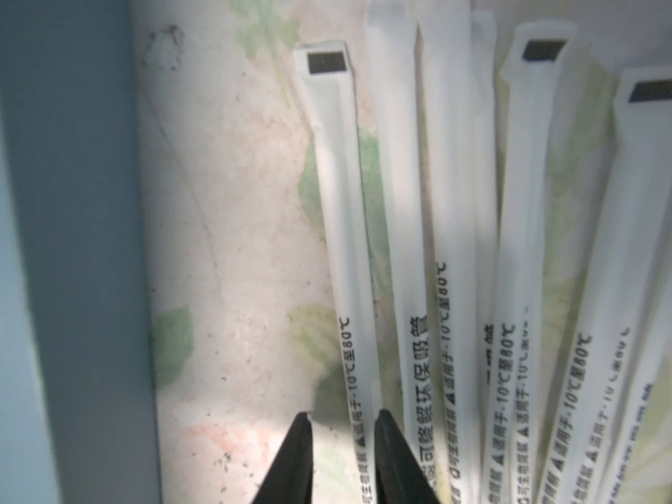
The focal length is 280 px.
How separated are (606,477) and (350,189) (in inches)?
5.22

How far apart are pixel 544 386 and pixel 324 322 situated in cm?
8.0

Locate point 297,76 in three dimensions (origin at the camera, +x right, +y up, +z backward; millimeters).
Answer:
(-11, 46, -80)

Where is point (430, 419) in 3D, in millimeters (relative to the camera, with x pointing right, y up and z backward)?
(34, -56, -100)

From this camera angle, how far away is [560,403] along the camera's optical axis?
0.096 meters

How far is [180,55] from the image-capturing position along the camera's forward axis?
0.079 m

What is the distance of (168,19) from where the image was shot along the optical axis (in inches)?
3.05

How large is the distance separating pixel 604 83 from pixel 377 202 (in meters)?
0.069

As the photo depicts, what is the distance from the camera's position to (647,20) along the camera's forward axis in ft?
0.257

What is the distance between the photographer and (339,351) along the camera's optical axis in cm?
9.7

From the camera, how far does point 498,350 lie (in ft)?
0.308

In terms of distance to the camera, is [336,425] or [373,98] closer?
[373,98]

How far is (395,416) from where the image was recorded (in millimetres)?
102

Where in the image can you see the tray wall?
[60,218]

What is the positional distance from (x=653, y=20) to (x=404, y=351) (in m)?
0.111

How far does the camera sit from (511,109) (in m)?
0.081
